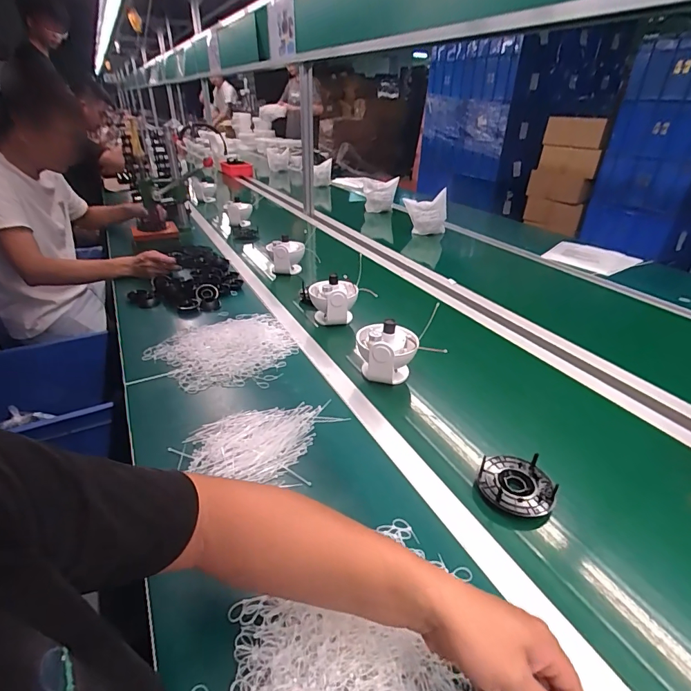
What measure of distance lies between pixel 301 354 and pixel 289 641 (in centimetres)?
54.7

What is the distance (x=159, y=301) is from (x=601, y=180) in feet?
7.57

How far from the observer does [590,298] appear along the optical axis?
51.85 inches

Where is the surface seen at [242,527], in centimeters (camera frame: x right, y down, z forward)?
(-9.1, 16.1, 36.9)

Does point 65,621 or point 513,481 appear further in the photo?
point 513,481

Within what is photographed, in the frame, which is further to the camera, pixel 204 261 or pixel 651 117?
pixel 651 117

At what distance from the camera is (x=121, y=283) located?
119.3 centimetres

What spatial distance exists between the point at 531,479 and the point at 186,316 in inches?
32.18

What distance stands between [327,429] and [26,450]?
461 mm

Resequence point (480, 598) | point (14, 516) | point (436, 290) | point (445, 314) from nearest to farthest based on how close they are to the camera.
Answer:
1. point (14, 516)
2. point (480, 598)
3. point (445, 314)
4. point (436, 290)

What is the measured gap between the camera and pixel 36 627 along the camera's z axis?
0.739ft

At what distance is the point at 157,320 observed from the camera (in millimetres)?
1019

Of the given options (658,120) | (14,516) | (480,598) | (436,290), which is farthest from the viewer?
(658,120)

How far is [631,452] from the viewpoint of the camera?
0.71 m

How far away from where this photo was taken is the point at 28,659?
0.21m

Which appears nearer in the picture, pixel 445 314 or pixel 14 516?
pixel 14 516

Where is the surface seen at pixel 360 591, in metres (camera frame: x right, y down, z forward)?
(0.012, 0.204, 0.344)

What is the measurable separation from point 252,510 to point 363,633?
15.7cm

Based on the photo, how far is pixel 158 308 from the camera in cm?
104.0

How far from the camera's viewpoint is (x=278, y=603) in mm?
434

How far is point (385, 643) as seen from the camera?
1.264ft

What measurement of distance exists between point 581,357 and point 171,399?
83.8 cm

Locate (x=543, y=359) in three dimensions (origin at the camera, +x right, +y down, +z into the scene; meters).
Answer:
(0.433, 0.031, 0.910)
